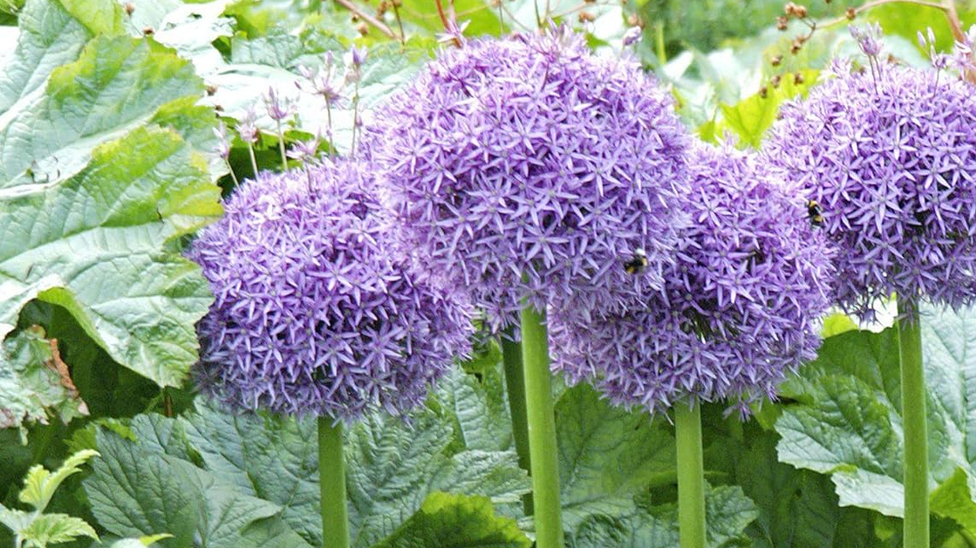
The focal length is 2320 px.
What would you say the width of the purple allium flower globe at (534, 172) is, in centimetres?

about 15.7 centimetres

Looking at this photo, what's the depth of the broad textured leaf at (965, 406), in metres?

about 1.692 metres

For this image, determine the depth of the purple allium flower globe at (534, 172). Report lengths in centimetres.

about 111.8 centimetres

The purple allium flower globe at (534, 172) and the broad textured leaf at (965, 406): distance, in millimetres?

about 646 millimetres

